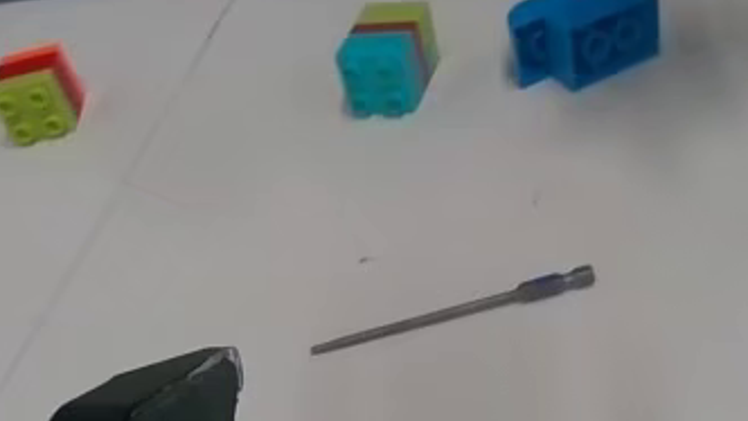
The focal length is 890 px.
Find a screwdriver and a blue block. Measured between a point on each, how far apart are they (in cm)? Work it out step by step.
Screwdriver: at (541, 289), depth ≈ 30.0 cm
Blue block: at (379, 66), depth ≈ 38.7 cm
Gap in the image plane ≈ 11.7 cm
Depth gap = 38.7 - 30.0 = 8.7 cm
Distance = sqrt(gap in the image plane^2 + depth gap^2) = sqrt(11.7^2 + 8.7^2) = 14.6 cm
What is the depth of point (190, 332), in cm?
32.1
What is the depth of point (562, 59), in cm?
38.8
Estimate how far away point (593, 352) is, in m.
0.280
